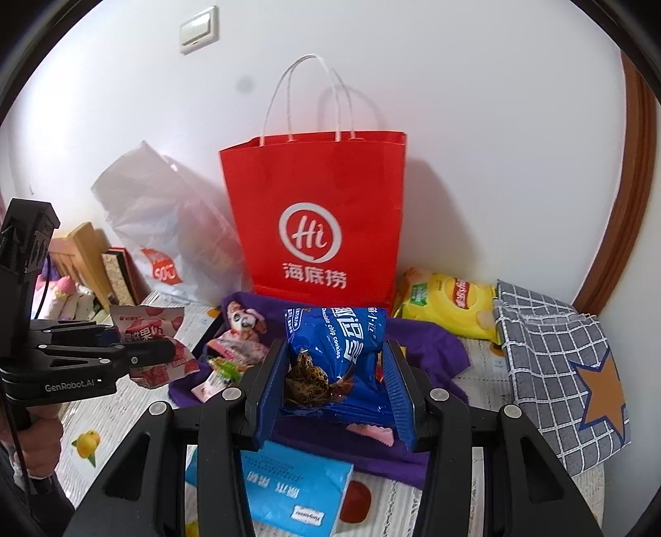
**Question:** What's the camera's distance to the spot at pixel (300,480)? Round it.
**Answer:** 17 cm.

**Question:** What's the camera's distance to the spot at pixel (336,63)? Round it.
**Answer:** 26 cm.

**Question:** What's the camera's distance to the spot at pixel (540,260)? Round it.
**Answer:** 36 cm.

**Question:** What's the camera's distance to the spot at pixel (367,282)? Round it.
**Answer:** 33 cm.

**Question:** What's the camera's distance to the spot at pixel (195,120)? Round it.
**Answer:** 34 cm.

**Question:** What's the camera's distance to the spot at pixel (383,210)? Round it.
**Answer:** 26 cm.

